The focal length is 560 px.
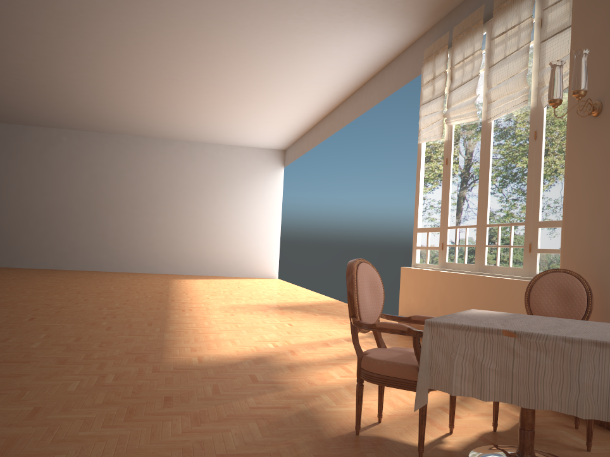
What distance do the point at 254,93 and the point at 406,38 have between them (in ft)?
13.5

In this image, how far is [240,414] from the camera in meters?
3.20

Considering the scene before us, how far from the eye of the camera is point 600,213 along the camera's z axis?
345cm

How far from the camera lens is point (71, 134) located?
16.1 meters

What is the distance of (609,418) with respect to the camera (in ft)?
6.91

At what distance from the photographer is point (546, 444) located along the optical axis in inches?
116

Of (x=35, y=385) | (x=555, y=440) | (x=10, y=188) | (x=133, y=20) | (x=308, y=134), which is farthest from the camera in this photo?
(x=10, y=188)

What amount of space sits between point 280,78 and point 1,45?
15.1 feet

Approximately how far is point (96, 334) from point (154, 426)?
2.97 m

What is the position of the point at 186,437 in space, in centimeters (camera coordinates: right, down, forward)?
(-59, 104, 277)

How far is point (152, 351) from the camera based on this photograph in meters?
4.90

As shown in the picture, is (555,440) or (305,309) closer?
(555,440)

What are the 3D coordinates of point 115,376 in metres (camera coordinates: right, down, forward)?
(-1.33, 1.04, 3.93)

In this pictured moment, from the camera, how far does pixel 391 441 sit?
9.40ft

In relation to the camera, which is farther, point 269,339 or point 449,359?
point 269,339

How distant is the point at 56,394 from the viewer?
11.2 feet

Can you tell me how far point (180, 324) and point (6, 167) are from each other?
38.5 feet

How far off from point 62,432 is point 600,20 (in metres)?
3.93

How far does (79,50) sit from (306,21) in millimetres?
4093

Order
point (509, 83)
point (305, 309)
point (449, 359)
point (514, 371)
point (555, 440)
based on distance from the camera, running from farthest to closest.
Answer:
point (305, 309)
point (509, 83)
point (555, 440)
point (449, 359)
point (514, 371)

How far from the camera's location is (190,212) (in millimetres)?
16803

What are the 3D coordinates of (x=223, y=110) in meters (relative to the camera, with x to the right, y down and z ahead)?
(-1.85, -2.67, 12.76)
